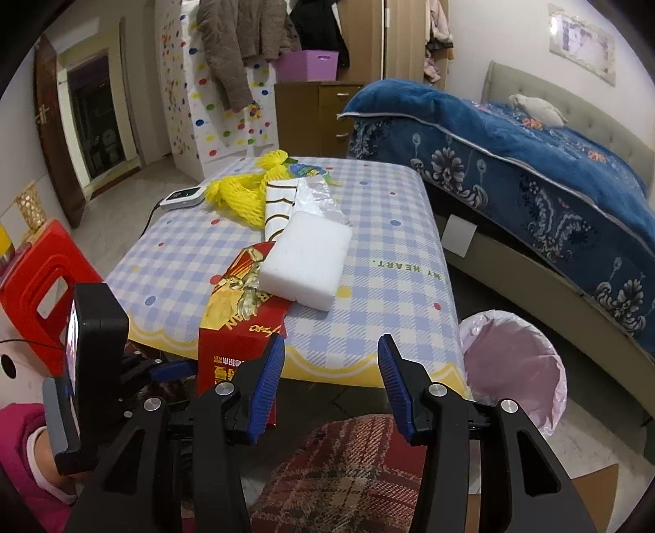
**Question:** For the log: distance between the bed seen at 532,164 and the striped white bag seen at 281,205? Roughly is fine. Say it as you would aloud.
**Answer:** fifty-one centimetres

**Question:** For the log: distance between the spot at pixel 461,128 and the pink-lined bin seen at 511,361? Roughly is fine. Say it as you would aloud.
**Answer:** fifty-two centimetres

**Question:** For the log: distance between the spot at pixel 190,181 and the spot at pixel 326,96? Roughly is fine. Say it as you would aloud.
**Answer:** one hundred fifteen centimetres

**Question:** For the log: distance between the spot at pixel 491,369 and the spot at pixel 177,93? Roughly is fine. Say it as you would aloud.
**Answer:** two hundred five centimetres

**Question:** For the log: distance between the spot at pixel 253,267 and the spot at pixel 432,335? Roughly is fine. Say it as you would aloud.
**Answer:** nineteen centimetres

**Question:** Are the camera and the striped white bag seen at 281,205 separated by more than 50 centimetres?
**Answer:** nope

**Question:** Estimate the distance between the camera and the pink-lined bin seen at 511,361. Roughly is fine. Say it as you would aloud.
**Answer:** forty-two centimetres

